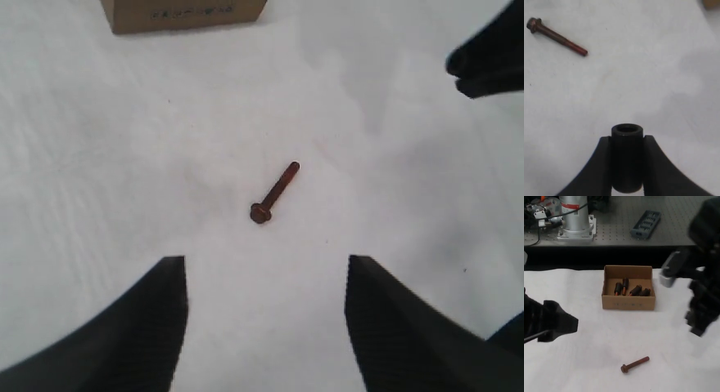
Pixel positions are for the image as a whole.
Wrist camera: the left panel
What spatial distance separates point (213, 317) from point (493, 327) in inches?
11.58

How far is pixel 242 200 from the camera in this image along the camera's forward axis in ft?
1.131

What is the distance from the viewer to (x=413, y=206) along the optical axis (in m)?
0.418

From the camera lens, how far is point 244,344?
1.015ft

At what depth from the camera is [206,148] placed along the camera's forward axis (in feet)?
1.136

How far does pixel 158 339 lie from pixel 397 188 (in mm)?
366

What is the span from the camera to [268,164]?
36.6 cm

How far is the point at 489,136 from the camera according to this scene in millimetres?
500

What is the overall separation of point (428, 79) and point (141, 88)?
1.101 feet

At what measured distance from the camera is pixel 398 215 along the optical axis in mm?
406

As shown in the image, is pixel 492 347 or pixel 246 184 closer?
pixel 492 347

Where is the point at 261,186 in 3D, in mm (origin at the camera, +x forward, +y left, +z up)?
(356, 1, -7)

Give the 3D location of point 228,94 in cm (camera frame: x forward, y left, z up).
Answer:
(37.2, 3.1, 7.8)

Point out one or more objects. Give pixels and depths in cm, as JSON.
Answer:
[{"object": "bolt", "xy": [274, 194], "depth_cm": 34.5}]

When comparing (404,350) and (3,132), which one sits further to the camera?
(3,132)

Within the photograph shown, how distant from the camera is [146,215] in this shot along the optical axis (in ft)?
1.017

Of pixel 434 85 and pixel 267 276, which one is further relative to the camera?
pixel 434 85

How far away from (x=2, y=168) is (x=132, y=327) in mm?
258
